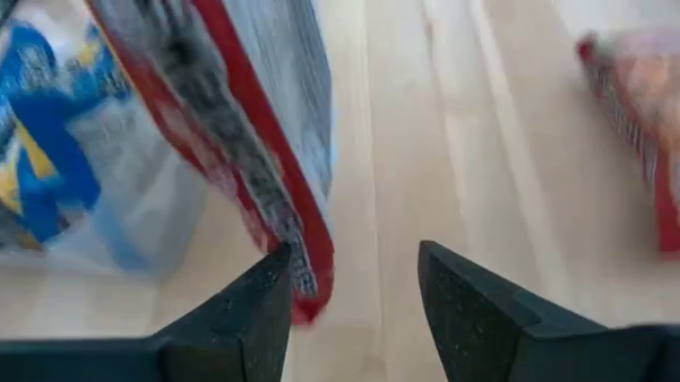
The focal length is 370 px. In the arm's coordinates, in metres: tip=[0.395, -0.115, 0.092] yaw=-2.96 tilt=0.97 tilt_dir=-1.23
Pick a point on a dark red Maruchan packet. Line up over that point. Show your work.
Dark red Maruchan packet: at (223, 60)
Where the gripper would land: (380, 343)
Offset right in the picture ≈ -0.017 m
Offset up in the picture ≈ 0.022 m
Picture right, in the arm's axes = (cos(yaw), sin(yaw)) = (cos(-2.96), sin(-2.96)) = (-0.984, -0.181)
Picture up, in the arm's axes = (-sin(yaw), cos(yaw)) = (0.181, -0.984)
Move = offset right × picture right + offset up × picture up = -0.017 × (-0.984, -0.181) + 0.022 × (0.181, -0.984) = (0.021, -0.019) m
New position = tip + move = (0.395, -0.115) + (0.021, -0.019) = (0.416, -0.134) m
Length of the move = √(0.021² + (-0.019)²) = 0.028 m
Already lined up (within 0.02 m)? 0.028 ≥ 0.02, so no
